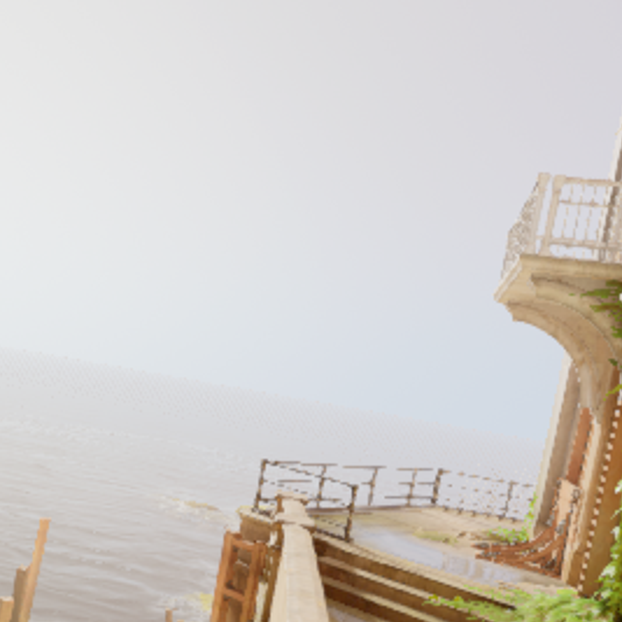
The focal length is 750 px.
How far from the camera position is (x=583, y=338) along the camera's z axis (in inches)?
537

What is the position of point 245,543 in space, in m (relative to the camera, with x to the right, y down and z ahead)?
(-1.20, 4.18, 12.87)

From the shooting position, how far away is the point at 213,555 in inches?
1806

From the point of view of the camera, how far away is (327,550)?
1192cm

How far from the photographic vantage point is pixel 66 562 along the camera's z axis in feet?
122

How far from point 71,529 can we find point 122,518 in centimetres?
700

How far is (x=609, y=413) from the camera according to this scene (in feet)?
43.6

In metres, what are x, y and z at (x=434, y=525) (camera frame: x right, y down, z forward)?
(2.60, 4.85, 16.90)

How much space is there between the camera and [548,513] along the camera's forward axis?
15.6m

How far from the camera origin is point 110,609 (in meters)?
31.4

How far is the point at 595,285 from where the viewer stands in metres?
11.2

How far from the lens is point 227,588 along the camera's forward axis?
12.9 metres

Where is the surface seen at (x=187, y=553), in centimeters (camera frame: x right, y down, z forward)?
(-789, 1543, 4499)
